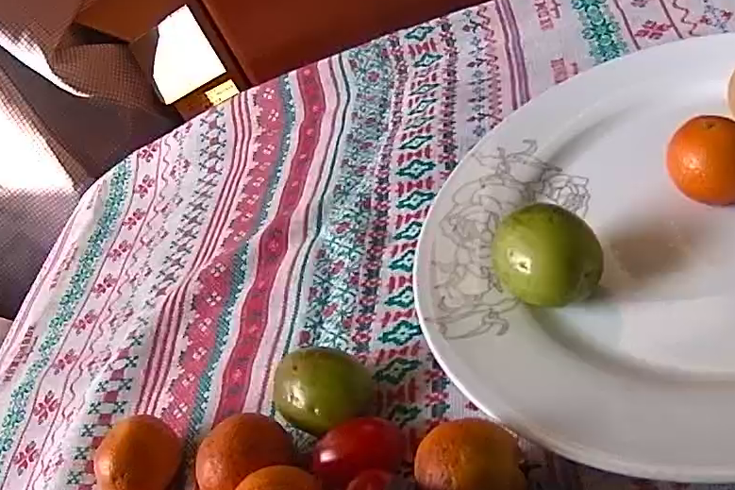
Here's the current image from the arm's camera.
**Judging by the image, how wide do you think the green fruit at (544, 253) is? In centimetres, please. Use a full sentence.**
The real-world width of the green fruit at (544, 253) is close to 3.2 centimetres.

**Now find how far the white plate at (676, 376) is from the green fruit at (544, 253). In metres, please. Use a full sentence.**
Going straight from the green fruit at (544, 253) to the white plate at (676, 376) covers 0.049 metres.

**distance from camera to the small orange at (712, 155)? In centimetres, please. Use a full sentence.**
The small orange at (712, 155) has a depth from the camera of 20.2 centimetres.

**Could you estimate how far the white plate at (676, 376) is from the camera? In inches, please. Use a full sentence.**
The white plate at (676, 376) is at a depth of 7.0 inches.

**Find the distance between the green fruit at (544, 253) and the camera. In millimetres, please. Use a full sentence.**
The green fruit at (544, 253) has a depth from the camera of 193 millimetres.

